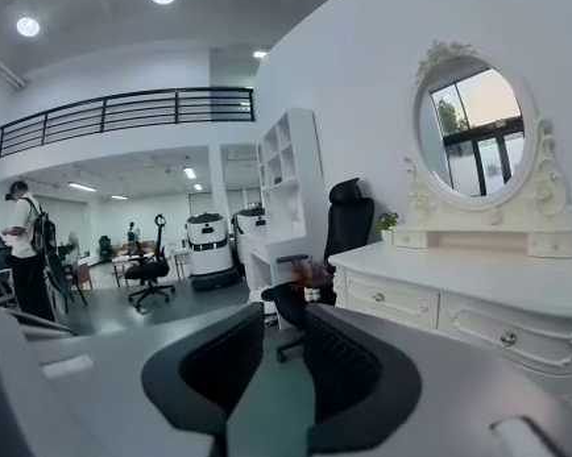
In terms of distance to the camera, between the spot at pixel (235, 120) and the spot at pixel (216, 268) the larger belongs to the spot at pixel (235, 120).
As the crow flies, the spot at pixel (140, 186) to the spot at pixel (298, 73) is 14.2 feet.
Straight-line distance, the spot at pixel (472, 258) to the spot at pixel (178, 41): 16.6 feet.
